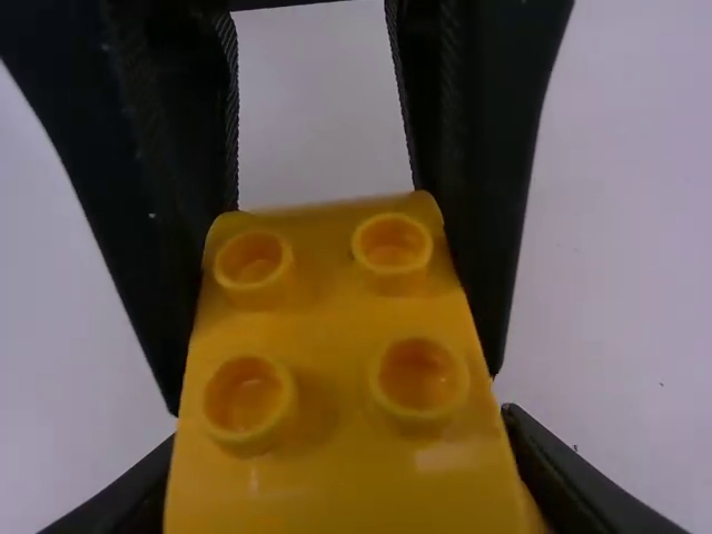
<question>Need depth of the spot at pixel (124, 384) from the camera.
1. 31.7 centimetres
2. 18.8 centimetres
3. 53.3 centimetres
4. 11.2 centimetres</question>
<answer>4.</answer>
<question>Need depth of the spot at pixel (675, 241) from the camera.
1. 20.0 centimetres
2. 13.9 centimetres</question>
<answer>2.</answer>
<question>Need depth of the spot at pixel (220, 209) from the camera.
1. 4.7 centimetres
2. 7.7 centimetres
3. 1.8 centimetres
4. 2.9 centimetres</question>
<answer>2.</answer>
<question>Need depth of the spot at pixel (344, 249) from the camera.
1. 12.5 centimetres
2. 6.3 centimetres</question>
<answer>2.</answer>
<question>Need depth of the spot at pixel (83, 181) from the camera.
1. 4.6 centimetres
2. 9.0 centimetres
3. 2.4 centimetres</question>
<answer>1.</answer>
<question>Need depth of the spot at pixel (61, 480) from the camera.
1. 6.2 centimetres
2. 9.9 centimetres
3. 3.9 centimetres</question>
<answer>2.</answer>
